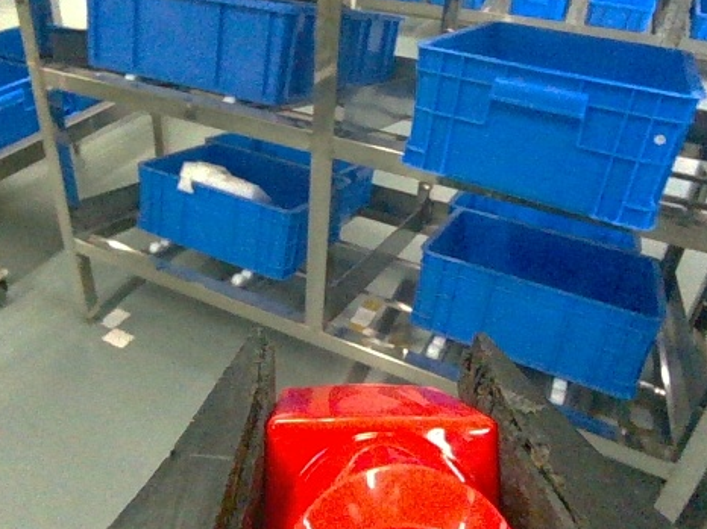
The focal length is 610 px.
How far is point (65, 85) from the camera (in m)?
1.206
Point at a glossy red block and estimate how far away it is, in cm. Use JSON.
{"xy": [380, 476], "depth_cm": 7.0}
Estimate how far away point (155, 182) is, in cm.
138.7
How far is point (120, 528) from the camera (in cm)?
6.2
